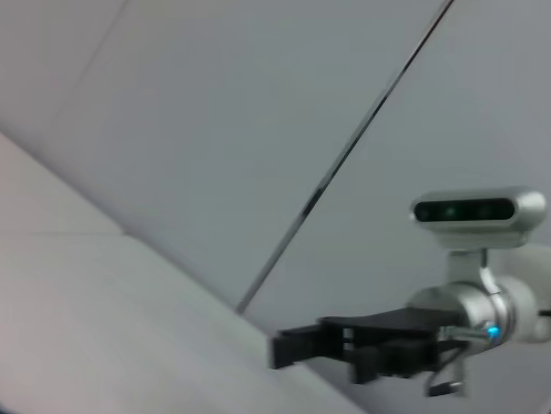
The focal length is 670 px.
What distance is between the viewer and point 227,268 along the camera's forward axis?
3.066 feet

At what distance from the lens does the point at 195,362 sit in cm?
68.1

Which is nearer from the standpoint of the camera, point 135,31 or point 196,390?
point 196,390

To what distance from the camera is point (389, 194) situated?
2.893 feet

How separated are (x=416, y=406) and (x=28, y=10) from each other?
2.560 ft

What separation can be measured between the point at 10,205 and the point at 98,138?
0.786 ft

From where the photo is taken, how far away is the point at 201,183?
0.943 m

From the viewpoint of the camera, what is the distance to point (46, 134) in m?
1.002

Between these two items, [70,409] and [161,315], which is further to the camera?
[161,315]

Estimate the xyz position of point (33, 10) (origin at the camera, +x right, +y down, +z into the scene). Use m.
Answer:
(-0.353, -0.287, 1.000)

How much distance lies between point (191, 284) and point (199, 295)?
3.1cm

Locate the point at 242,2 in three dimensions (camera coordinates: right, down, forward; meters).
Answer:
(-0.045, -0.277, 0.925)

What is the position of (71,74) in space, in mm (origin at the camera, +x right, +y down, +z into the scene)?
(-296, -192, 989)

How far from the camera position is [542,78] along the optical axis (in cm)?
83.7

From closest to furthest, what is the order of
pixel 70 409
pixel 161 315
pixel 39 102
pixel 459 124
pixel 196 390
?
pixel 70 409 → pixel 196 390 → pixel 161 315 → pixel 459 124 → pixel 39 102

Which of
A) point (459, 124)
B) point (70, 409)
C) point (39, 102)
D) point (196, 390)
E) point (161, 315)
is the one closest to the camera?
point (70, 409)

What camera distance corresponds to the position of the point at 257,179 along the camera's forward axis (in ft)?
3.031

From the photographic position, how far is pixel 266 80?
919mm

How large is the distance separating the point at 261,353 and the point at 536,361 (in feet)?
1.116

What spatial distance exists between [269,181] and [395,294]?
0.225 m

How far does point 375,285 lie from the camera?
88.7 centimetres

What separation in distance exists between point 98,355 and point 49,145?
0.516 meters
